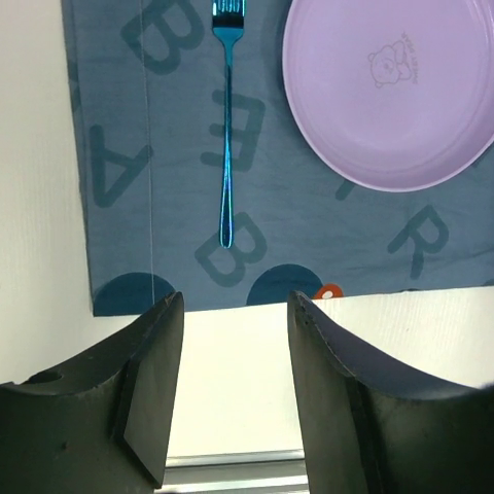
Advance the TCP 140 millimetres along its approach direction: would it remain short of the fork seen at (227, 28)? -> Yes.
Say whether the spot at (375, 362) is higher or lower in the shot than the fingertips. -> Lower.
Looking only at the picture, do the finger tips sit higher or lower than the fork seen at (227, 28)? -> Lower.
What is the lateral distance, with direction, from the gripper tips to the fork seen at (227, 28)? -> Left 6 millimetres.
